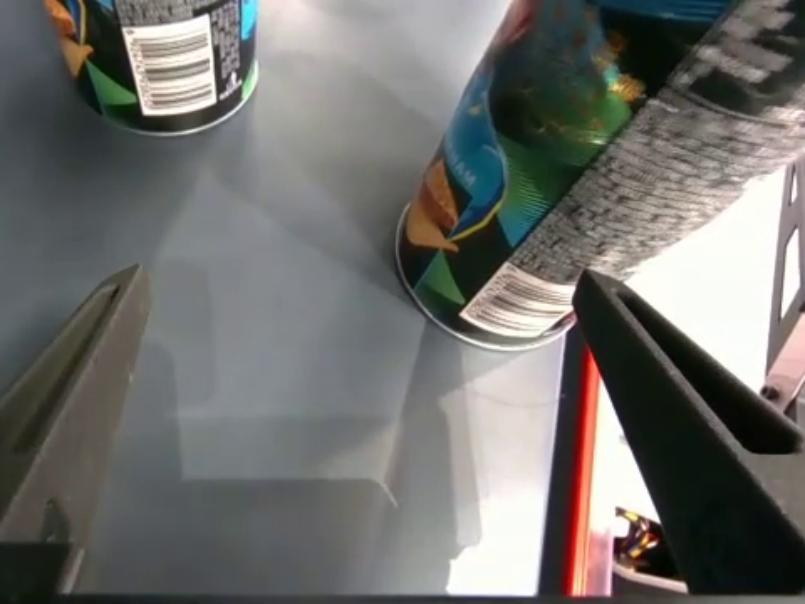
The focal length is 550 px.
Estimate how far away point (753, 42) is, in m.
0.079
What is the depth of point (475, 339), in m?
0.169
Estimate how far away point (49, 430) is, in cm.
8.1
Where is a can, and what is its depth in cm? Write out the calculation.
Position in the image: (160, 52)
Edges: (69, 67), (257, 67)
Apparent size = 257 - 69 = 188 px
Actual size ~ 6.0 cm
Depth = focal length * actual size / apparent size = 550 * 6.0 / 188 = 17.6 cm
